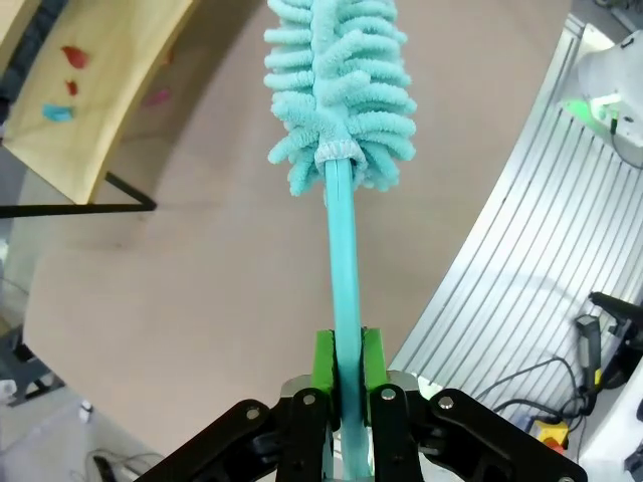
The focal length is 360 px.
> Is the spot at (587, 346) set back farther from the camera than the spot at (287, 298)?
yes
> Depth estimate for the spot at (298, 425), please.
Roughly 94mm.
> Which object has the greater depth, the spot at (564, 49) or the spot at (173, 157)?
the spot at (564, 49)
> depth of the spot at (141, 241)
About 490mm from the camera.
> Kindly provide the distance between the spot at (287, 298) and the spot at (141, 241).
233mm or so.
